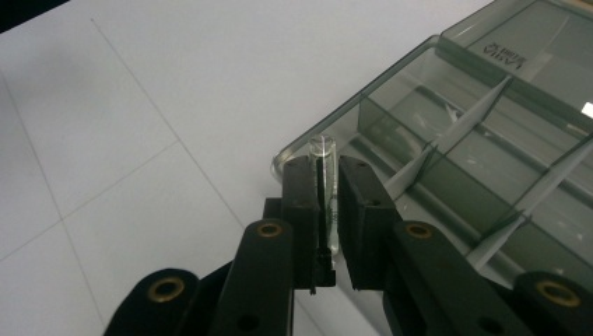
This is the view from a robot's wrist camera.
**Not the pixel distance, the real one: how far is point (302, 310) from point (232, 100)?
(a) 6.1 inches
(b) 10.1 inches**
(a) 6.1 inches

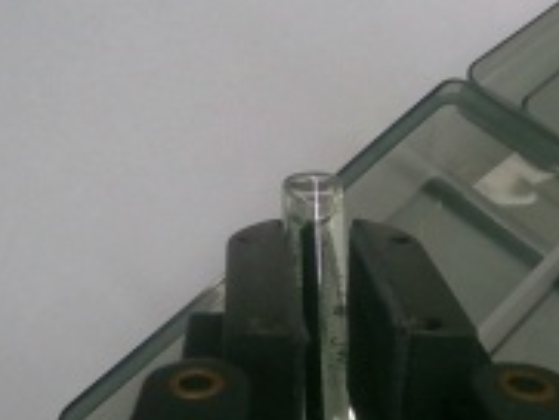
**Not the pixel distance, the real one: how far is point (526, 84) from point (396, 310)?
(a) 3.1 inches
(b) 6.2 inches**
(b) 6.2 inches

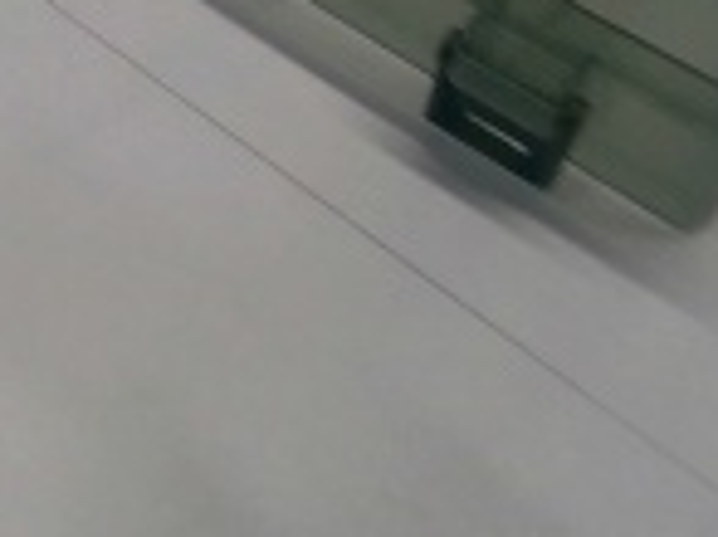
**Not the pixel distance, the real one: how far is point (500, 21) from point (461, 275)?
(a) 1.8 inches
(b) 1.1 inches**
(a) 1.8 inches

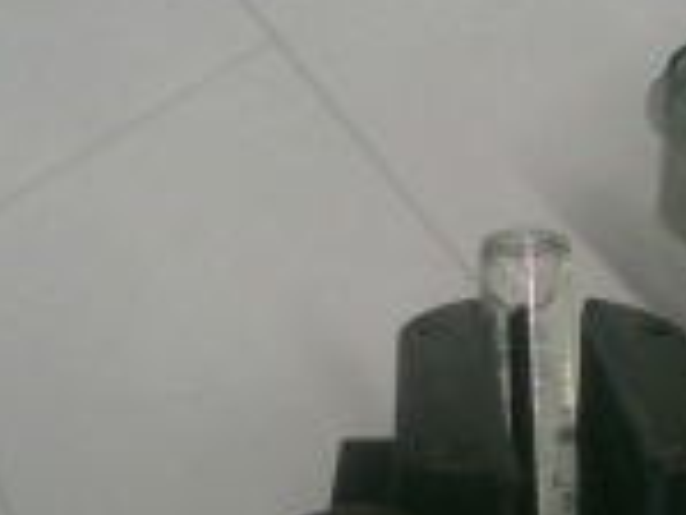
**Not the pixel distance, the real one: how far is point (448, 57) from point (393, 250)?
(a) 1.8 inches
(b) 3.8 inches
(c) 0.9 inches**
(a) 1.8 inches

